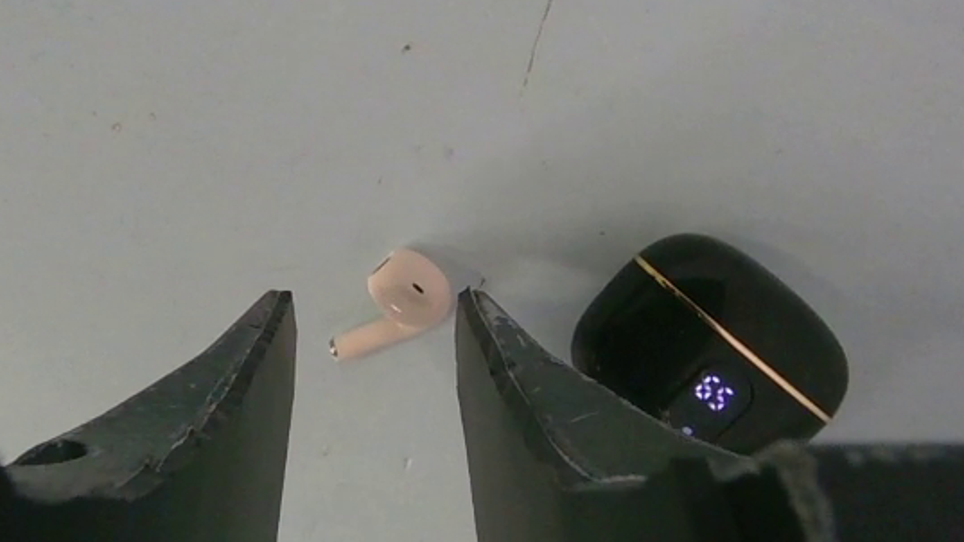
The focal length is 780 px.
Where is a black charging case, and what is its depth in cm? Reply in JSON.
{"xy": [711, 345], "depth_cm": 15.1}
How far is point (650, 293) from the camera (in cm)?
15.5
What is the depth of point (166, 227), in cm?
17.2
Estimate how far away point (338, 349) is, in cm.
17.6
